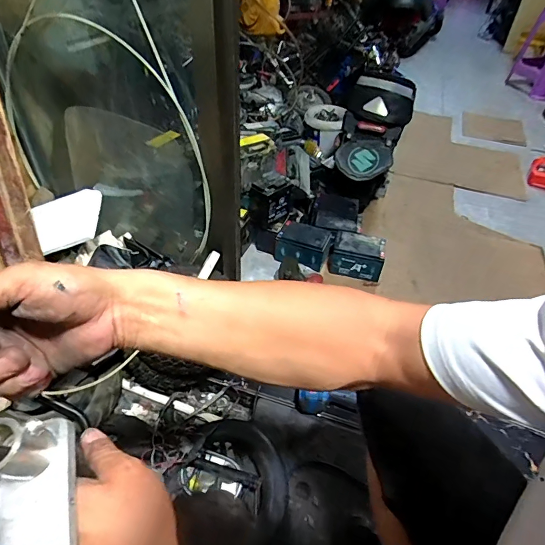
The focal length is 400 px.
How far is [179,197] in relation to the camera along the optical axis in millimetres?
1120

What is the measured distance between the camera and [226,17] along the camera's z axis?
2.256ft

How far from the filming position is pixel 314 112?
5.884ft

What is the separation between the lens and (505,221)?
1543 mm

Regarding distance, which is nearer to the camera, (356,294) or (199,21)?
(356,294)

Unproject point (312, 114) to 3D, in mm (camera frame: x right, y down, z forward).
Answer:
(177, -705, 1791)

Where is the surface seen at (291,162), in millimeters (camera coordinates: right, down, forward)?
(60, -356, 1296)

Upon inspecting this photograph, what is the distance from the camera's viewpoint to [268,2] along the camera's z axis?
189.0 cm

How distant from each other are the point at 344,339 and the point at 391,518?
339mm

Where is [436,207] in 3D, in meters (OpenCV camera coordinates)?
(0.622, -0.248, 1.519)

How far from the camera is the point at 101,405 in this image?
891 millimetres

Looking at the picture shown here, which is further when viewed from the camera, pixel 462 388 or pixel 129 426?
pixel 129 426

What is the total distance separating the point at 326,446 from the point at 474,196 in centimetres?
125.8

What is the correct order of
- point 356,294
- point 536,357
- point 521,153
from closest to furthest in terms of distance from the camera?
point 536,357 → point 356,294 → point 521,153

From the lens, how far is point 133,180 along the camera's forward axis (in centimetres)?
105.0

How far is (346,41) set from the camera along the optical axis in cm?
216.1

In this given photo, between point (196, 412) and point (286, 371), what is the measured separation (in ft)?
2.165

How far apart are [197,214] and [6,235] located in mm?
389

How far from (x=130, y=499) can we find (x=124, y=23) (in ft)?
4.022

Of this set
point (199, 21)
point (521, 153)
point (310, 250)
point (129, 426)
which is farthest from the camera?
point (521, 153)

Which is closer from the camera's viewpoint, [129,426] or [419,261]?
[129,426]

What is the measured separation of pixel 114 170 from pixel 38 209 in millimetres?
210

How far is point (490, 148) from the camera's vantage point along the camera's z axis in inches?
80.30
